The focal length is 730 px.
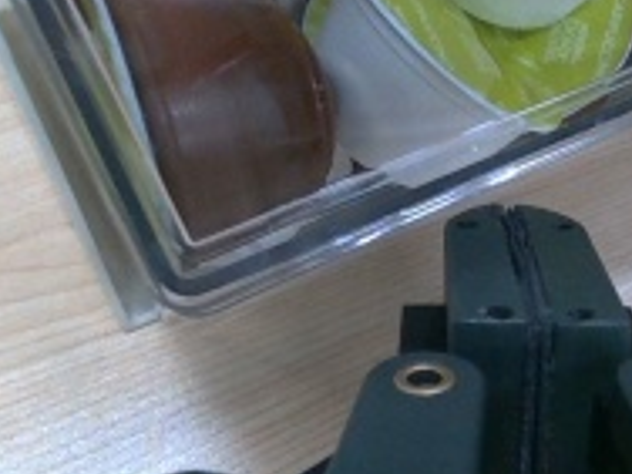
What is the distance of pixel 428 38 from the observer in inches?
4.93

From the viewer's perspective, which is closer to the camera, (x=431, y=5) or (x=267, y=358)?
(x=431, y=5)

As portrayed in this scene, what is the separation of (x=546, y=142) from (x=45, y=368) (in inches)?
4.92

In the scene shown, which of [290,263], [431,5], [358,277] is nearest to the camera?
[290,263]

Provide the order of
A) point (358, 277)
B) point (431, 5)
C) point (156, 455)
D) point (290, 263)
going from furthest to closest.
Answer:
point (358, 277), point (156, 455), point (431, 5), point (290, 263)

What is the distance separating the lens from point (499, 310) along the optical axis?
0.088 metres

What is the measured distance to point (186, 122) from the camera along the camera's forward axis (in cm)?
10.8

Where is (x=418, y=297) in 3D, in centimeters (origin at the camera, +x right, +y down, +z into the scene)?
(2.7, 1.6, 18.9)

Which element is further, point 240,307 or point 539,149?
point 240,307

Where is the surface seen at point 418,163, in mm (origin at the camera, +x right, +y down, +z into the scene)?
(17, -12, 118)

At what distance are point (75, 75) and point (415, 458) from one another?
2.73 inches

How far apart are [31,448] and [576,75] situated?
141mm

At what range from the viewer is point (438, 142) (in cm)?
12.4

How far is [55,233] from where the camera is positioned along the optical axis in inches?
7.88

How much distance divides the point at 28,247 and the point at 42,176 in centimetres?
2.2

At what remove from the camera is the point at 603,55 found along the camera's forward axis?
0.151 metres

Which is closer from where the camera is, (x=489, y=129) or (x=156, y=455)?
(x=489, y=129)

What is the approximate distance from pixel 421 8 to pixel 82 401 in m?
0.114

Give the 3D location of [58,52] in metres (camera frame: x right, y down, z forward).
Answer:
(-0.032, -0.024, 0.105)

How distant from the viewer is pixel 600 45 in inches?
5.98

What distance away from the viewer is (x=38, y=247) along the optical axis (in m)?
0.198

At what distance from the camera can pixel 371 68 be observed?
5.04 inches
